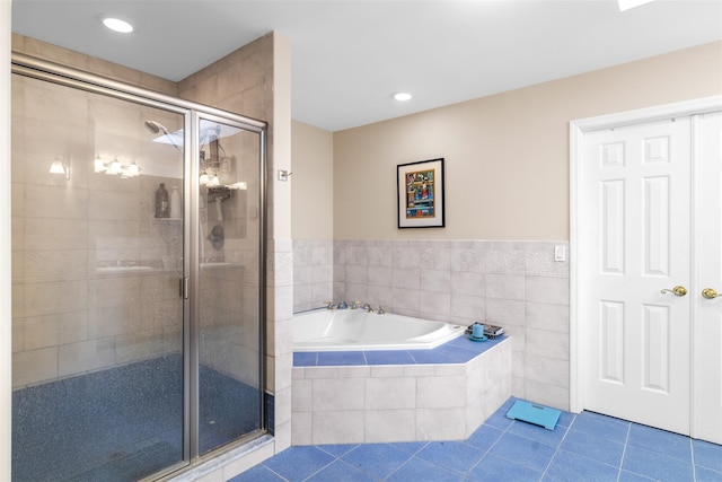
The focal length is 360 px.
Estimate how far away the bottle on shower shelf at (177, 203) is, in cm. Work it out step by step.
Edge pixels: (176, 186), (175, 219)
Physical size ≈ 16.0 cm
Apparent size = √((176 - 175)² + (219 - 186)²) = 33 px
Depth = focal length × physical size / apparent size = 360 × 16.0 / 33 = 174.5 cm
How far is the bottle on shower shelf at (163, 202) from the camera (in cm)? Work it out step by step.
Edge pixels: (162, 182), (162, 218)
Physical size ≈ 17.1 cm
Apparent size = 218 - 182 = 36 px
Depth = focal length × physical size / apparent size = 360 × 17.1 / 36 = 171.0 cm
